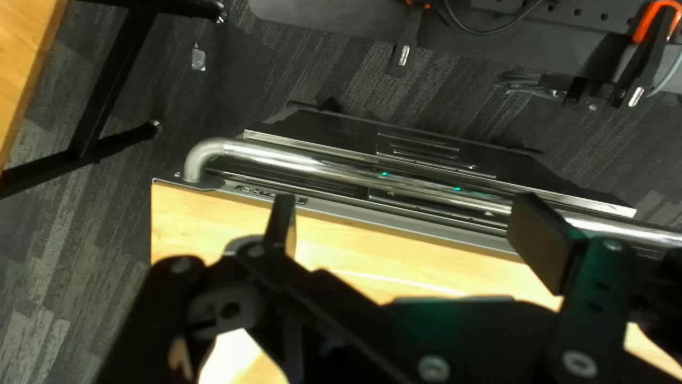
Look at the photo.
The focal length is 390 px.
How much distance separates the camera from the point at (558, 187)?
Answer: About 0.600 meters.
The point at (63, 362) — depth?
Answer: About 1.879 meters.
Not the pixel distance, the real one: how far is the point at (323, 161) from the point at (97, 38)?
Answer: About 1.203 meters.
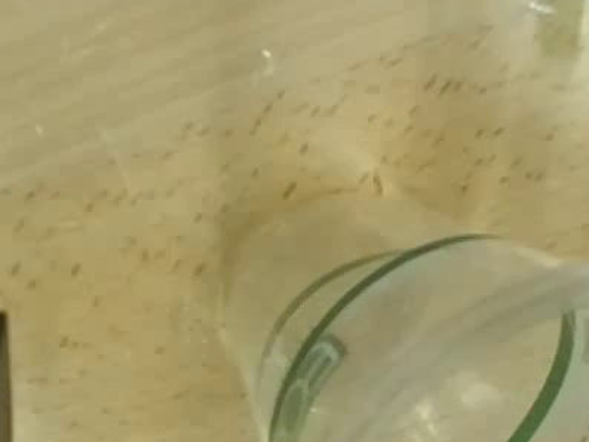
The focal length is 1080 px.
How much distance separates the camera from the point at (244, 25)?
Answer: About 0.239 meters.
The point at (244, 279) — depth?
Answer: About 0.255 meters.
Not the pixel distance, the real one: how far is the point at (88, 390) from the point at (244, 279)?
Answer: About 0.047 meters.
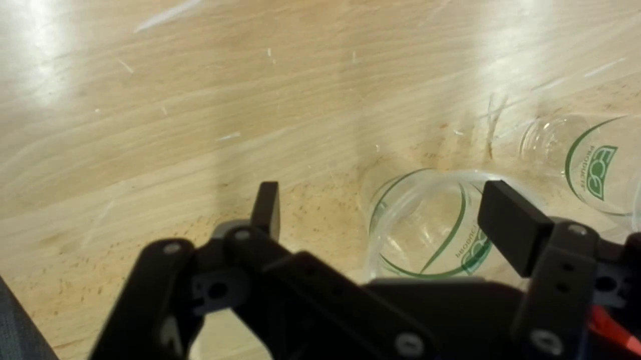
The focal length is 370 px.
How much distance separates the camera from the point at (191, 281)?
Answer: About 0.106 meters.
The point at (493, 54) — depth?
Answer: About 0.261 meters.
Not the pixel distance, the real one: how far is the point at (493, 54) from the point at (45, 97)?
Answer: About 0.303 meters.
